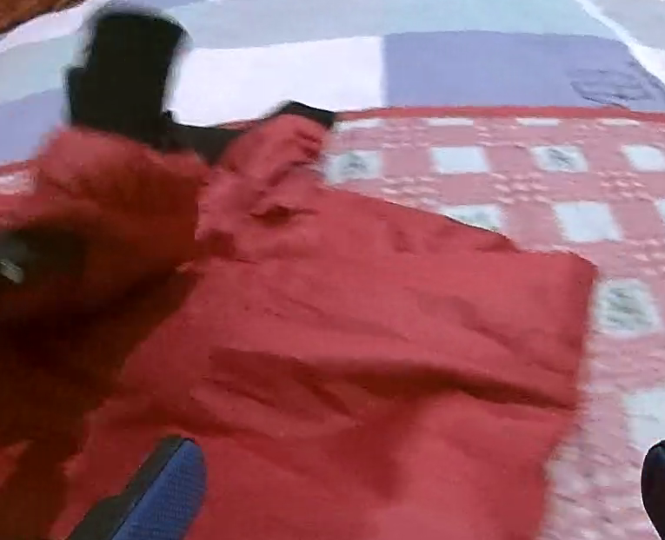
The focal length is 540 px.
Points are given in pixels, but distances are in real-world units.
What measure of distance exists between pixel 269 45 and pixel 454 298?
0.52 meters

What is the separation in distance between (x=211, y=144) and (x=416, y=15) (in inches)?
17.53

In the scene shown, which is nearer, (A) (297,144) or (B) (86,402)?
(B) (86,402)

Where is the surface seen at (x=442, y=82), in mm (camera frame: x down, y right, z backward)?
(-184, 103, -486)

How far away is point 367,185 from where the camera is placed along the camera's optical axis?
37.6 cm

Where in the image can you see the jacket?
(357, 362)

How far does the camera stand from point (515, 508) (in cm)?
16.5

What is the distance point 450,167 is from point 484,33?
0.31 metres

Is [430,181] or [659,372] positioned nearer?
[659,372]

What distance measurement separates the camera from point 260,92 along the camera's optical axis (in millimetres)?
521

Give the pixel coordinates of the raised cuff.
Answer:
(127, 67)

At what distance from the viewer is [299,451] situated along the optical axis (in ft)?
0.64

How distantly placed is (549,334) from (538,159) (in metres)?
0.21

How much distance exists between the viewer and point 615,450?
8.09 inches

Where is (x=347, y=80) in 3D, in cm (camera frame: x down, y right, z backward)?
(-19.3, 1.0, -51.5)

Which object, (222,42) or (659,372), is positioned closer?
(659,372)

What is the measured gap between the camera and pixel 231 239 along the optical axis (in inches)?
11.18

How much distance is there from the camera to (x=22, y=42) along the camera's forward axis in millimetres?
952

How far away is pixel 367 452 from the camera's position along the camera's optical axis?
0.19 m
